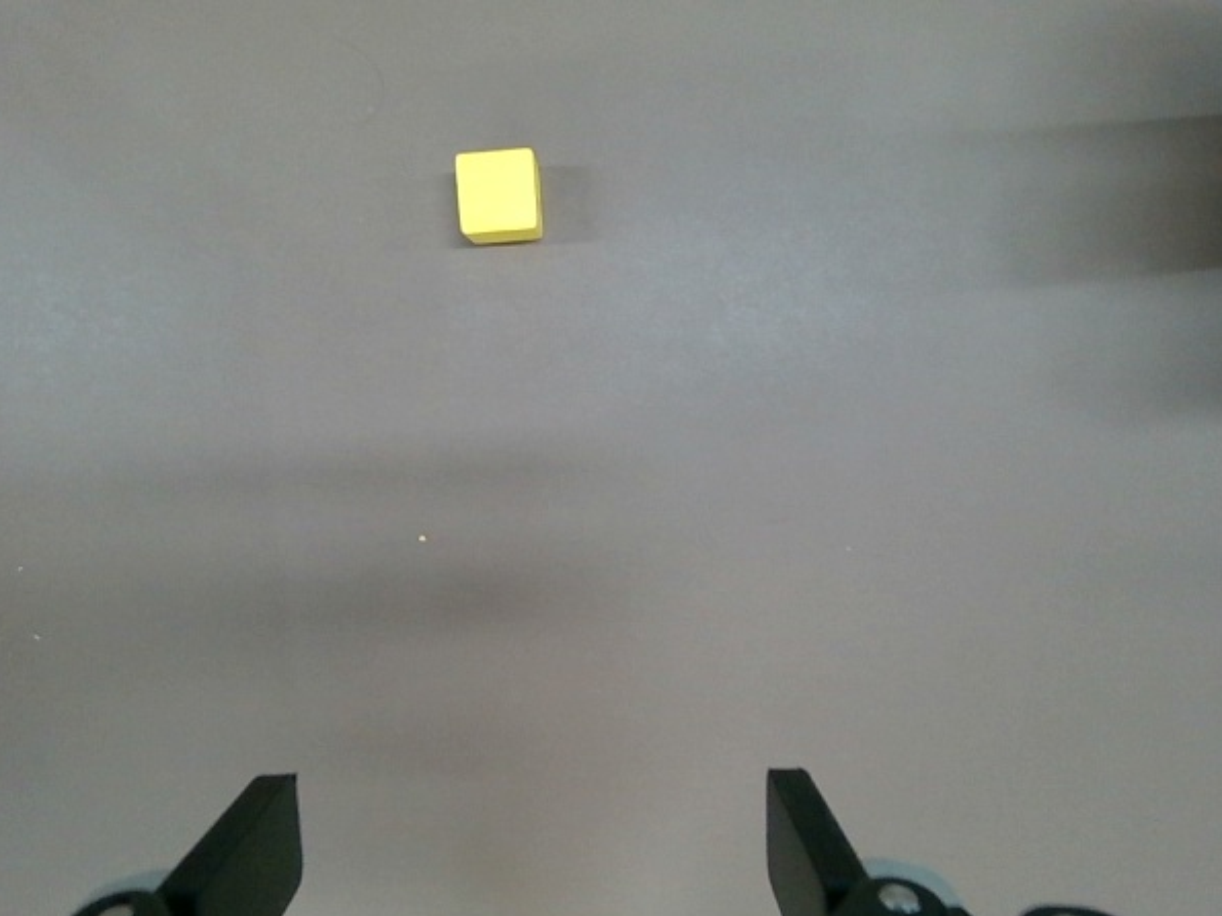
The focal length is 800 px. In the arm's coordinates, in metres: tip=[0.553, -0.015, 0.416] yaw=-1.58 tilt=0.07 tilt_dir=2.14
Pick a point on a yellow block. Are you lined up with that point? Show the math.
Yellow block: pixel (495, 179)
Going straight down, the gripper lands at: (597, 490)
Gap right in the image ≈ -0.059 m
Gap up in the image ≈ 0.206 m
Image right, in the arm's axes = (cos(yaw), sin(yaw)) = (cos(-1.58), sin(-1.58)) = (-0.009, -1.000)
Image up, in the arm's axes = (-sin(yaw), cos(yaw)) = (1.000, -0.009)
Move = gap right * image right + gap up * image up = -0.059 * (-0.009, -1.000) + 0.206 * (1.000, -0.009) = (0.207, 0.057) m
New position = tip + move = (0.553, -0.015) + (0.207, 0.057) = (0.760, 0.042) m
Distance to move = sqrt(0.207^2 + 0.057^2) = 0.215 m
Lined up (within 0.02 m)? 0.215 >= 0.02, so no
